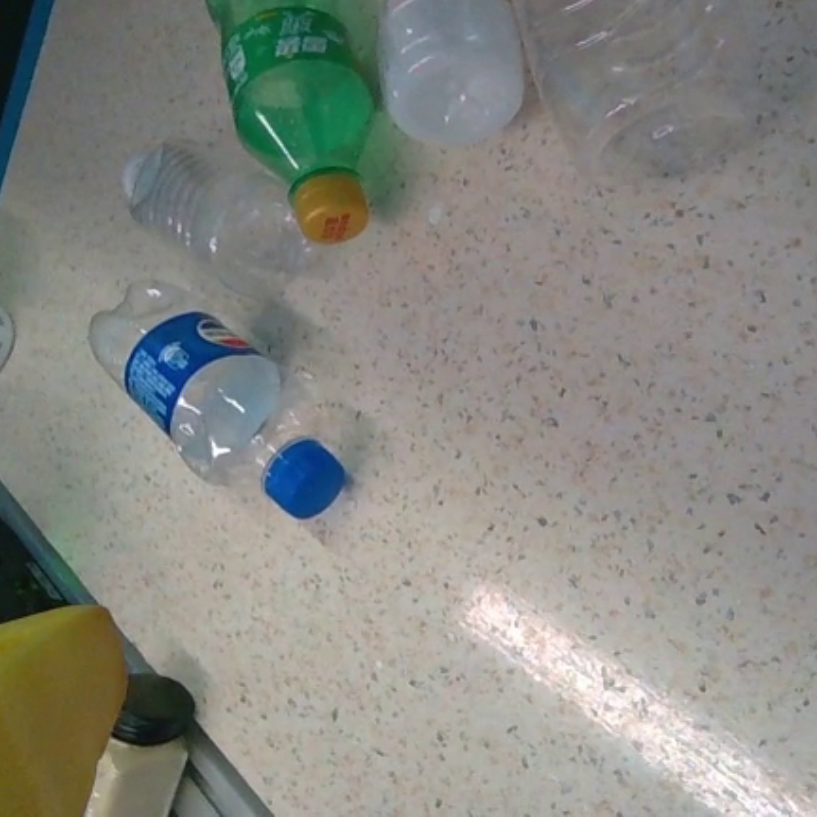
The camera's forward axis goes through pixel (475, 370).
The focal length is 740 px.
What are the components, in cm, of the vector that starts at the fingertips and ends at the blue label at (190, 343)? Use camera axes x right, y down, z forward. (-13.0, -4.7, 24.1)
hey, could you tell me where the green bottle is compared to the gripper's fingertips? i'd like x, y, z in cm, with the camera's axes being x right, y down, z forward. (-7.3, -14.6, 21.4)
